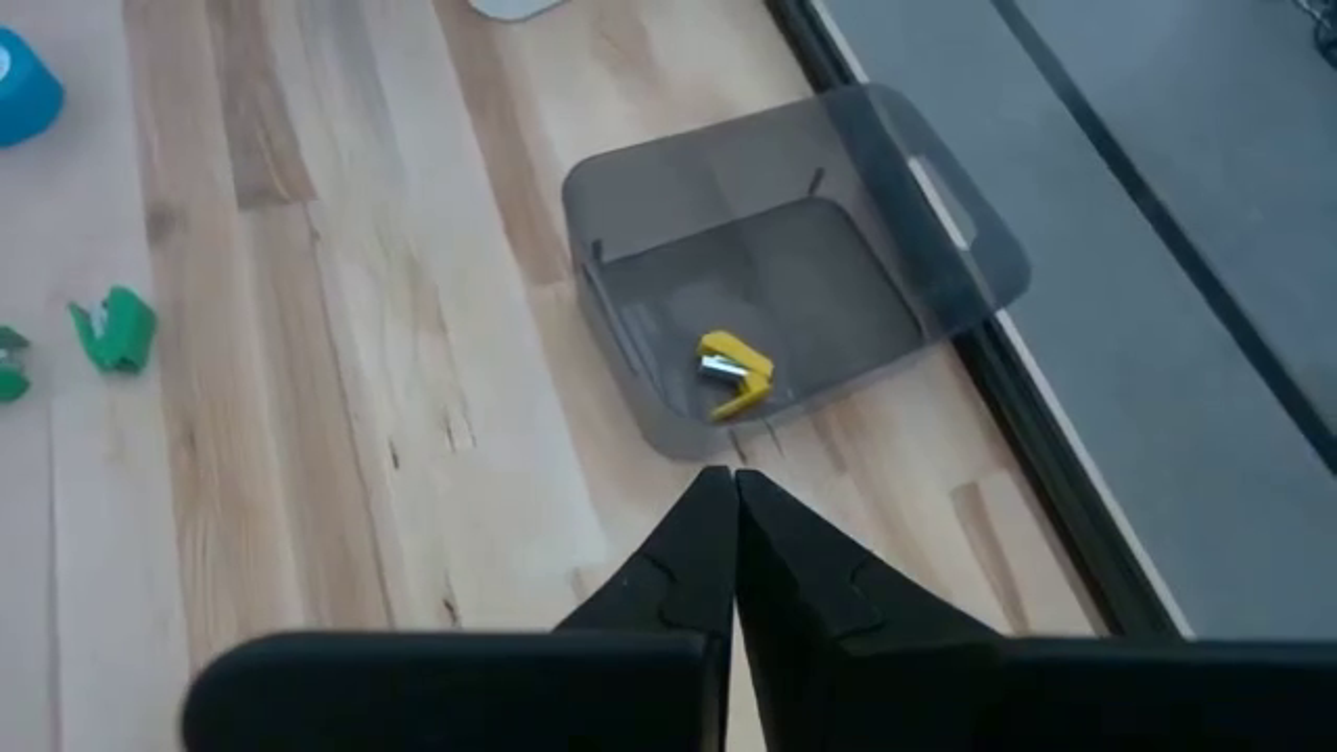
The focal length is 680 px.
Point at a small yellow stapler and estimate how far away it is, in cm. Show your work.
Pixel: (736, 364)
Edge pixels: (729, 333), (746, 409)
Size in pixels = sqrt((746 - 729)**2 + (409 - 333)**2) = 78 px
Actual size ~ 4.0 cm
Distance from the camera = focal length * actual size / size in pixels = 680 * 4.0 / 78 = 34.9 cm
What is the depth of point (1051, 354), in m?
1.466
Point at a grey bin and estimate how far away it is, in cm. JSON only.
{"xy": [790, 226], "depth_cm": 41.0}
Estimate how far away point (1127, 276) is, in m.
1.592
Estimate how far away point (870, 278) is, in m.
0.404
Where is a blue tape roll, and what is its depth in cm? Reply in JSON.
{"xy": [34, 82], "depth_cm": 35.0}
